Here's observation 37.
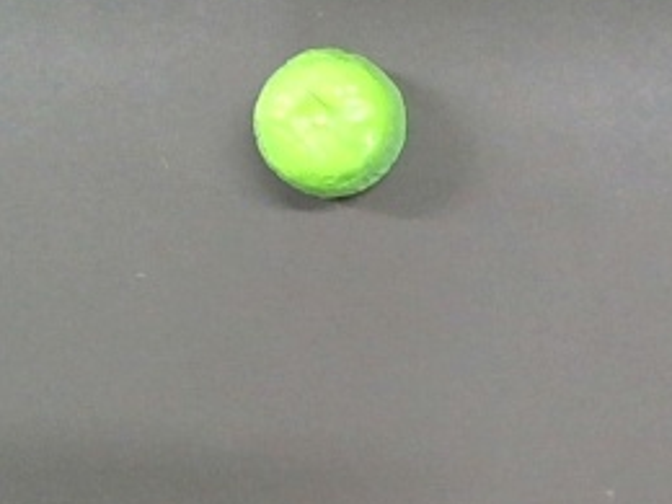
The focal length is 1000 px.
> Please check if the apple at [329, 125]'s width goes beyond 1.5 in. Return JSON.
{"result": true}
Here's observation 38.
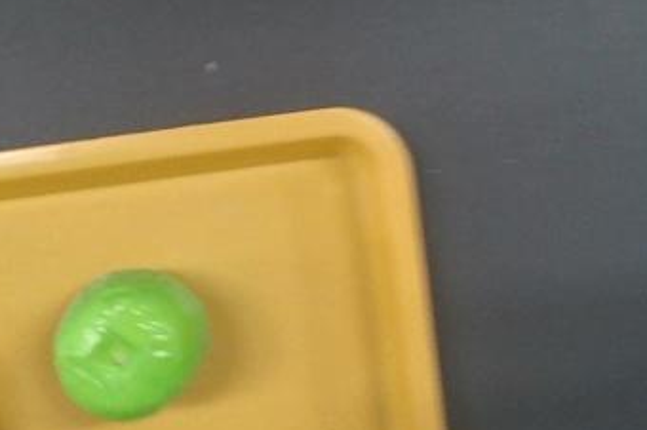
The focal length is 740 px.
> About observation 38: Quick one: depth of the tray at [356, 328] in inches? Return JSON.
{"result_in": 15.7}
